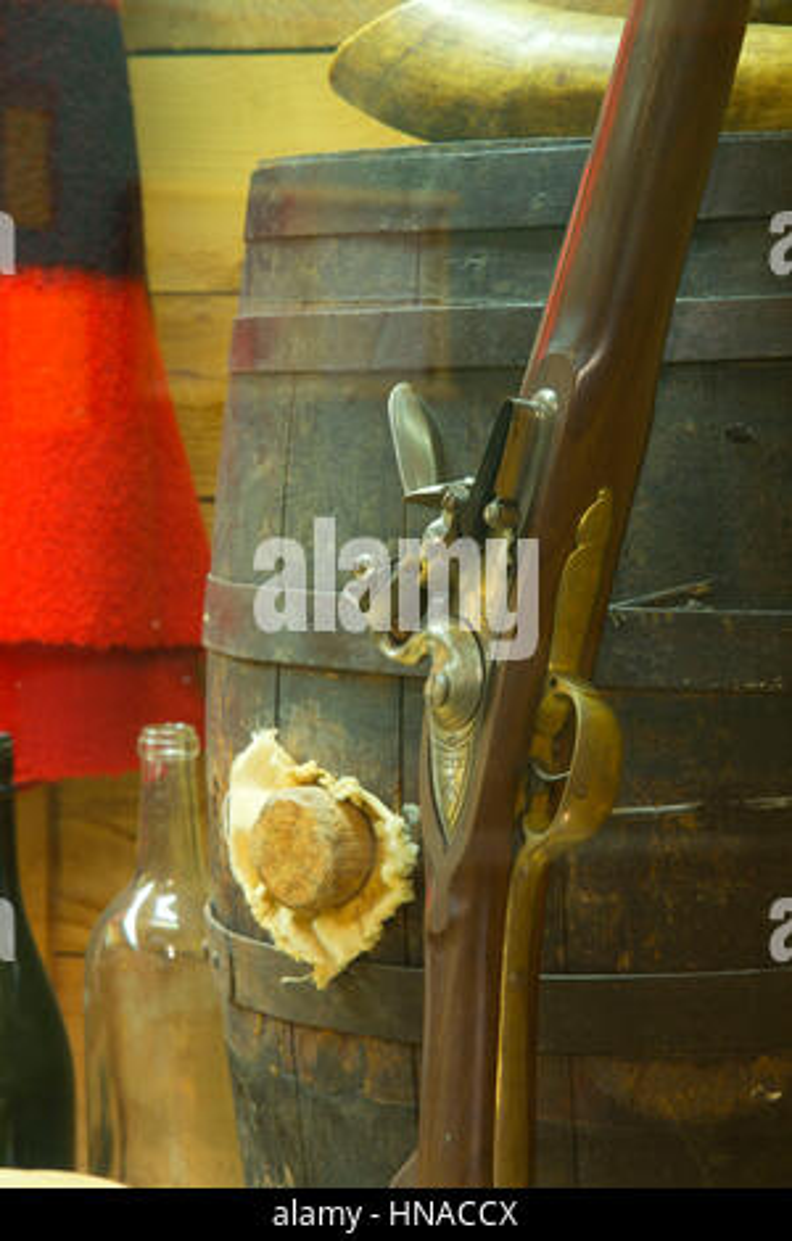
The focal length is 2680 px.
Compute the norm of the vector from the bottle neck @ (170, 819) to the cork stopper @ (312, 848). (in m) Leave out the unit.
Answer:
0.181
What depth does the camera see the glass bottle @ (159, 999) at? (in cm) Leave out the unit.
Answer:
131.8
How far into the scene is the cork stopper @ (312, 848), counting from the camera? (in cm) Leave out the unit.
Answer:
114.0
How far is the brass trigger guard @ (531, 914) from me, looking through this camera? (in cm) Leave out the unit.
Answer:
98.4
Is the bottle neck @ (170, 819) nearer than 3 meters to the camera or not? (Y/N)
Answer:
Y
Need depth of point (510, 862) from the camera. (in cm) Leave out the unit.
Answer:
97.7
